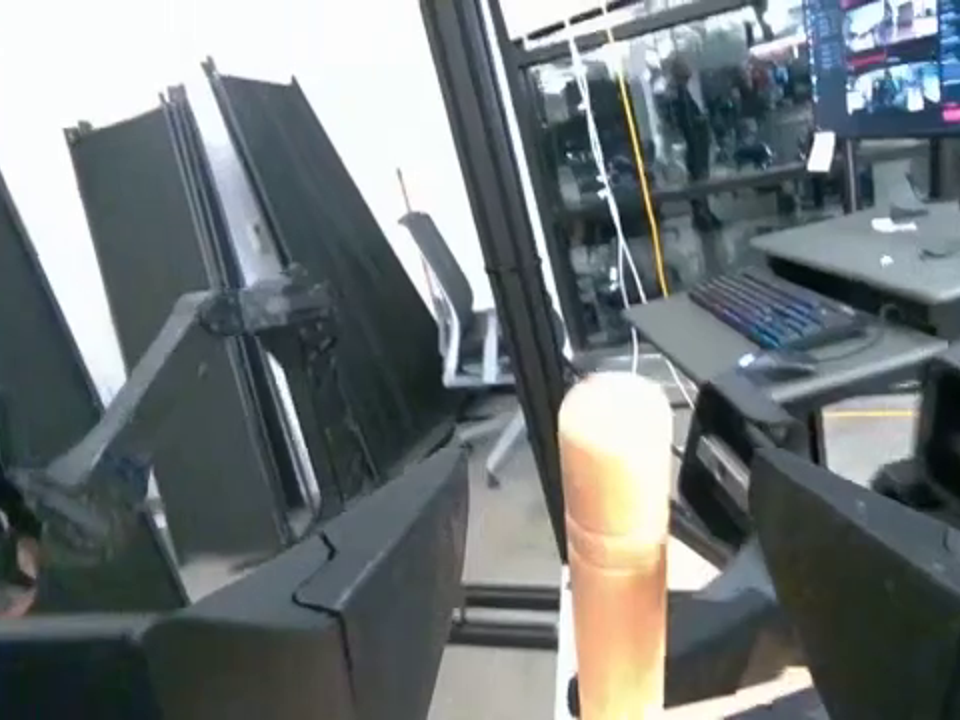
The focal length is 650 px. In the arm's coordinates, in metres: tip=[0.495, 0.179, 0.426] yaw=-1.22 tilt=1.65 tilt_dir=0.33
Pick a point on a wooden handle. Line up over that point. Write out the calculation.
Wooden handle: at (617, 413)
Where the gripper would land: (646, 565)
Error right in the image ≈ 0.002 m
Error up in the image ≈ -0.007 m (measured in the arm's xy plane; from this camera angle, the point appears above the landing spot)
Image right, in the arm's axes = (cos(yaw), sin(yaw)) = (cos(-1.22), sin(-1.22)) = (0.344, -0.939)
Image up, in the arm's axes = (-sin(yaw), cos(yaw)) = (0.939, 0.344)
Move = error right × image right + error up × image up = 0.002 × (0.344, -0.939) + (-0.007) × (0.939, 0.344) = (-0.006, -0.004) m
Goal = tip + move = (0.495, 0.179) + (-0.006, -0.004) = (0.489, 0.175) m
Length of the move = √((-0.006)² + (-0.004)²) = 0.007 m
Lined up before moving (within 0.02 m)? 0.007 < 0.02, so yes
